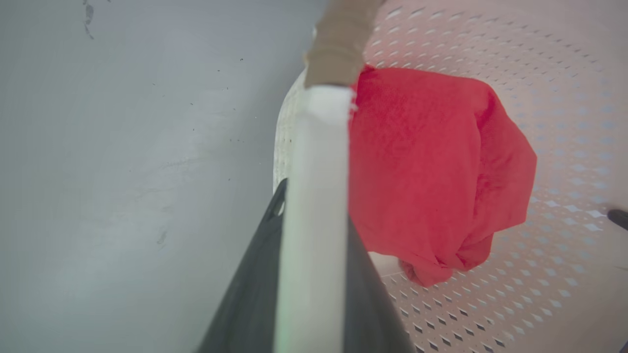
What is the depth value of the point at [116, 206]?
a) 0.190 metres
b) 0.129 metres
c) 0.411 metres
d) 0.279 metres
d) 0.279 metres

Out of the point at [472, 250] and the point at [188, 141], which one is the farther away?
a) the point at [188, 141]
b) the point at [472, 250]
a) the point at [188, 141]

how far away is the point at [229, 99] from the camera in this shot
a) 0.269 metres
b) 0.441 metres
a) 0.269 metres

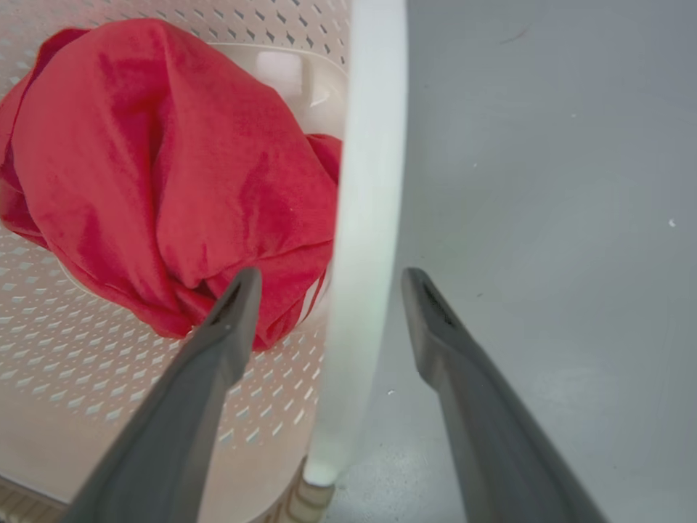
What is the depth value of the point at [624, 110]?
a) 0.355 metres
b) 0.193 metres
b) 0.193 metres

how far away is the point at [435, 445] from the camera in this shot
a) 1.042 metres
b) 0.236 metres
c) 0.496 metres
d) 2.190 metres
b) 0.236 metres

